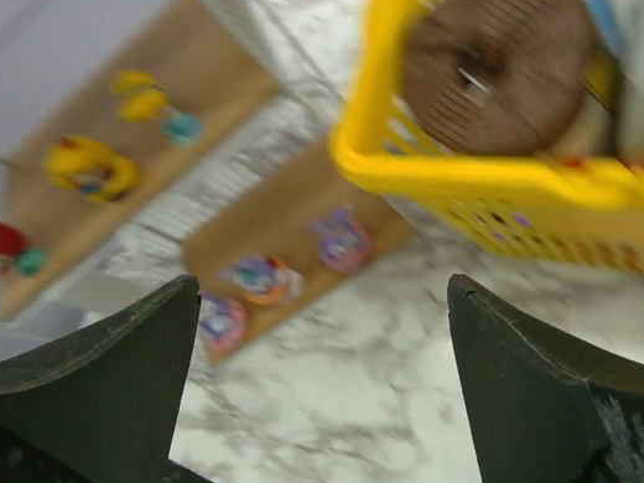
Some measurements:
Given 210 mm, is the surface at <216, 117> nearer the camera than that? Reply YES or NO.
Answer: NO
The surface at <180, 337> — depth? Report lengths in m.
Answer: 0.134 m or so.
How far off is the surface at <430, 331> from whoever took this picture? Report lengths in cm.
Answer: 46.2 cm, roughly.
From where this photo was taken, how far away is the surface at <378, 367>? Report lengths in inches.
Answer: Roughly 18.8 in from the viewpoint.
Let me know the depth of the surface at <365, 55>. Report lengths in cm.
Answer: The surface at <365, 55> sits about 29.5 cm away.
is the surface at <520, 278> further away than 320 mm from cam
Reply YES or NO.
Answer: YES
